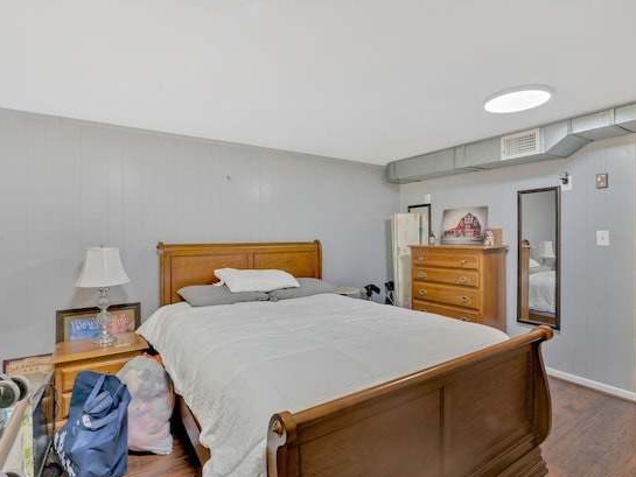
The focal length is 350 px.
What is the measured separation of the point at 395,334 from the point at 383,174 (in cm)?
304

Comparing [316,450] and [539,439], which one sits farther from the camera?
[539,439]

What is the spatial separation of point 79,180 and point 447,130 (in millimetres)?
3076

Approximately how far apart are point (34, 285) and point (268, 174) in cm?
220

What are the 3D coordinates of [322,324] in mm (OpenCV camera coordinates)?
(29, 545, 2241)

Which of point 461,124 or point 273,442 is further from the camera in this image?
point 461,124

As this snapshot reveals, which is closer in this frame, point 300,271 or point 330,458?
point 330,458

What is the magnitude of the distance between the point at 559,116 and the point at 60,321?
4.14 metres

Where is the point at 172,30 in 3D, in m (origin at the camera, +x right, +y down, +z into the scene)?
(-0.65, -0.92, 1.56)

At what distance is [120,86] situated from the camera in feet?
7.05

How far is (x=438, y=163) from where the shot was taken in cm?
388

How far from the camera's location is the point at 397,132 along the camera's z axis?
319 centimetres

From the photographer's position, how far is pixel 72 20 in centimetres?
148

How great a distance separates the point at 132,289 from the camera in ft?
9.86

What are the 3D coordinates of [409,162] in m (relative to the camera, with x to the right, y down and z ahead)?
(1.09, -0.91, 4.25)

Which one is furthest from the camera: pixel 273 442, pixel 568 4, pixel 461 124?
pixel 461 124

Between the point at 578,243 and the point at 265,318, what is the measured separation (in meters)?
2.75

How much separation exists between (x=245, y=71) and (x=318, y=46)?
48cm

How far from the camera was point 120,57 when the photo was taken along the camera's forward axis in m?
1.80

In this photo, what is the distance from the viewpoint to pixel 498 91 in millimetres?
2241

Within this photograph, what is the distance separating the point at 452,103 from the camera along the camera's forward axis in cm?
247

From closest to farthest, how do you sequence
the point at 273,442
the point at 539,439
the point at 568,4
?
the point at 273,442 < the point at 568,4 < the point at 539,439

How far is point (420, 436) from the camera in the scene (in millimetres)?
1421
